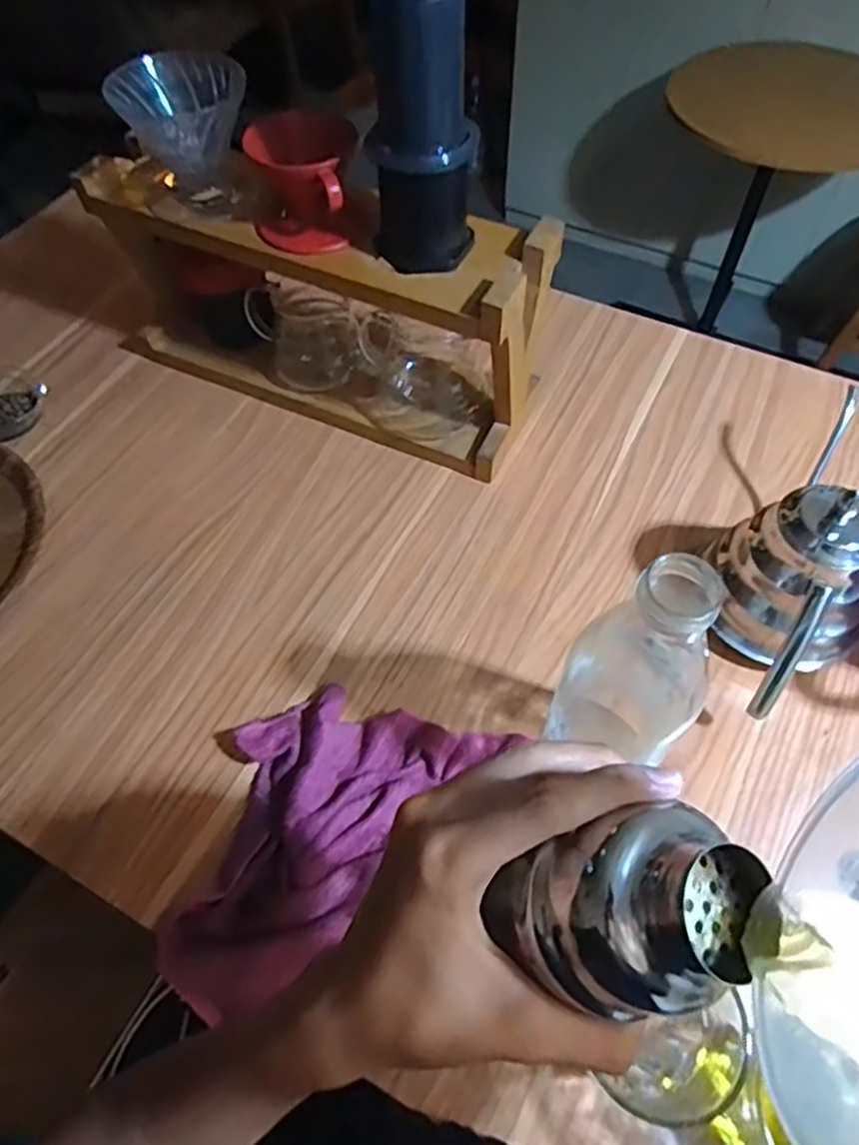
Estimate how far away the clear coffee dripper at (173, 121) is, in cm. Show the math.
Edges: (101, 93), (245, 93)
Actual size: about 12.6 cm
Size in pixels = 245 - 101 = 144 px
Focal length: about 690 px
Distance from the camera = focal length * actual size / size in pixels = 690 * 12.6 / 144 = 60.4 cm
